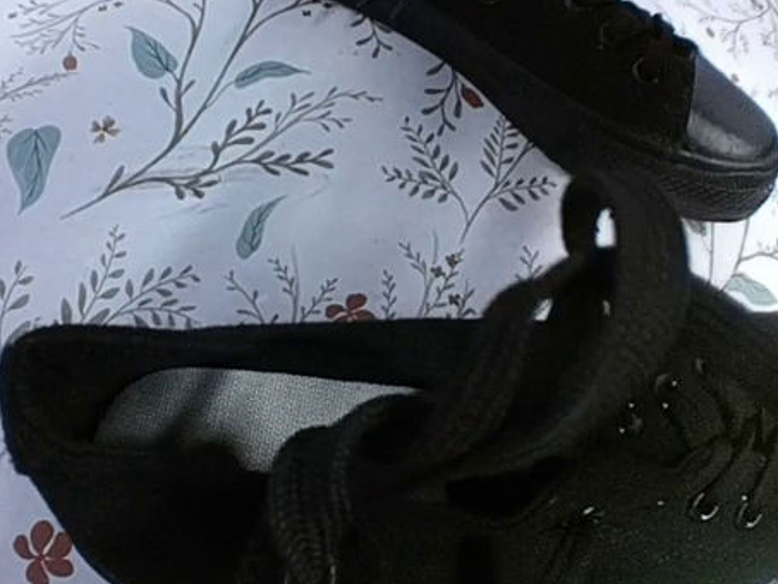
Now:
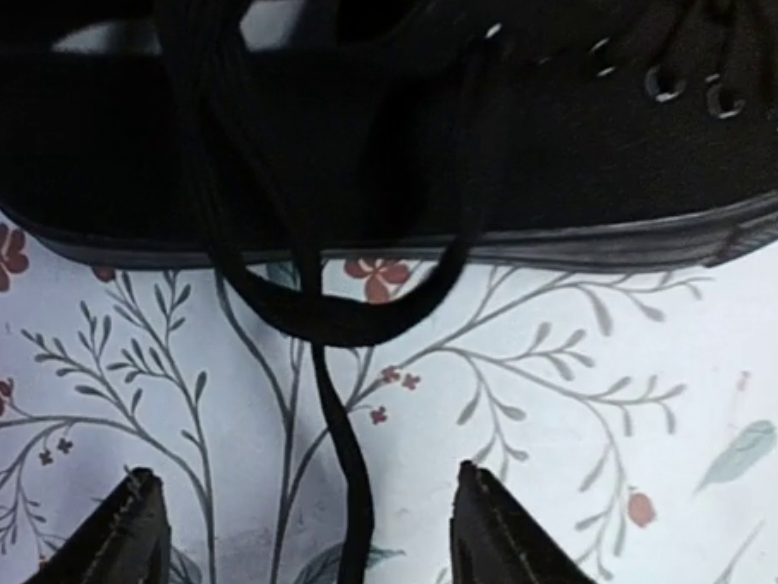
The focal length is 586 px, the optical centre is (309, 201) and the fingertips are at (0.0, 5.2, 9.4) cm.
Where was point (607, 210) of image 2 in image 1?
out of view
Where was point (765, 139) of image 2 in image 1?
[774, 541]
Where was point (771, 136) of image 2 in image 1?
out of view
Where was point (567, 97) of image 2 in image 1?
[624, 523]
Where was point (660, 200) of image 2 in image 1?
out of view
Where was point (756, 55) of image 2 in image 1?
out of view
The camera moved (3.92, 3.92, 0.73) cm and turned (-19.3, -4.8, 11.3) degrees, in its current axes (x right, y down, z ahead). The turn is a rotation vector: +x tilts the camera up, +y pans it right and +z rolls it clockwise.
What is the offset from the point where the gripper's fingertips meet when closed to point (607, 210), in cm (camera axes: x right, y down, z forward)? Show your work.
Match in image 1: out of view, so can't triangulate
Depth by eye ≈ 10.3 cm
Right of the camera ≈ 5.7 cm
Down from the camera ≈ 0.2 cm
Offset = (right, down, depth) - fingertips = (5.7, 0.2, 10.3) - (0.0, 5.2, 9.4) = (5.7, -5.0, 0.9) cm
Between the fingers? no
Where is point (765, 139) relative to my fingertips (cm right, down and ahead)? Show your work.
Match in image 1: (774, 541)
Lens distortion: too large to triangulate
Depth by eye ≈ 9.9 cm
Right of the camera ≈ 9.8 cm
Down from the camera ≈ -1.3 cm
Offset = (right, down, depth) - fingertips = (9.8, -1.3, 9.9) - (0.0, 5.2, 9.4) = (9.8, -6.5, 0.5) cm
Between the fingers? no
